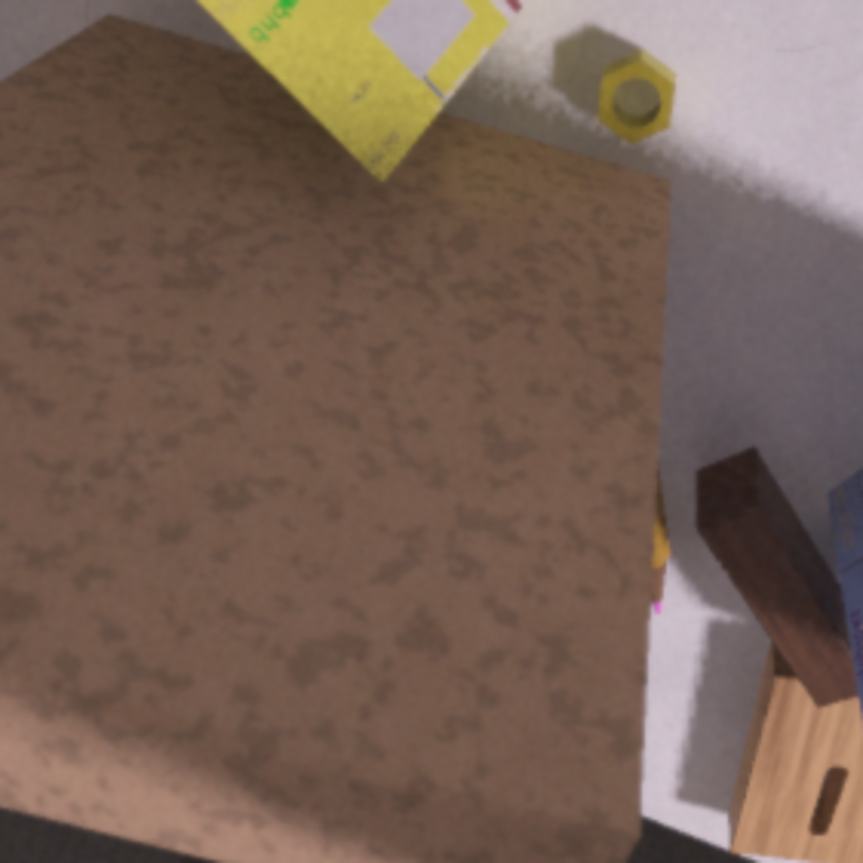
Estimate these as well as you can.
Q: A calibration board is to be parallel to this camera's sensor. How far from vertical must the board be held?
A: 53 deg
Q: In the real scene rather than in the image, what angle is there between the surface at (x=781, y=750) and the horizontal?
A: 0 deg
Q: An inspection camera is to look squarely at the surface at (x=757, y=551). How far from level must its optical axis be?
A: 90 deg
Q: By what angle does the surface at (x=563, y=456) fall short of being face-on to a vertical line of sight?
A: 90 deg
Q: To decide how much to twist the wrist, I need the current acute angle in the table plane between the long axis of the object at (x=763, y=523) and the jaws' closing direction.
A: 57 deg
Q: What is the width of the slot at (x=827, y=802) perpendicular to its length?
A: 0.2 inches
